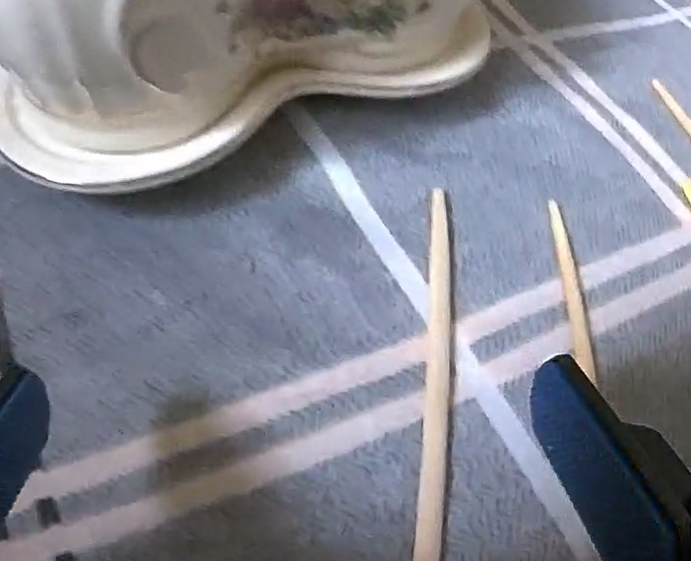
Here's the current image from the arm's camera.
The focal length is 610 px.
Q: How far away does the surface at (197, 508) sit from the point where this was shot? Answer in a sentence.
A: The depth of the surface at (197, 508) is 135mm.
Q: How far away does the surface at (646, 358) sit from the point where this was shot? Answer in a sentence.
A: The depth of the surface at (646, 358) is 171mm.
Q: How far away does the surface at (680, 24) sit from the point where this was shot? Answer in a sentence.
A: The depth of the surface at (680, 24) is 286mm.
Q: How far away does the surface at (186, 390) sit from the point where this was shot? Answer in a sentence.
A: The depth of the surface at (186, 390) is 151mm.
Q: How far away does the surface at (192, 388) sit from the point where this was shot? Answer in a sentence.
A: The depth of the surface at (192, 388) is 152mm.
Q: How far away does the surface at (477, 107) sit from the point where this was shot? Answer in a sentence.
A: The depth of the surface at (477, 107) is 223mm.
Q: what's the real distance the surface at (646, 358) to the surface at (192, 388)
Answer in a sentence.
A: A straight line from the surface at (646, 358) to the surface at (192, 388) would be 133mm long.
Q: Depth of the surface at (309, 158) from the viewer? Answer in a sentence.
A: The surface at (309, 158) sits 199mm from the camera.
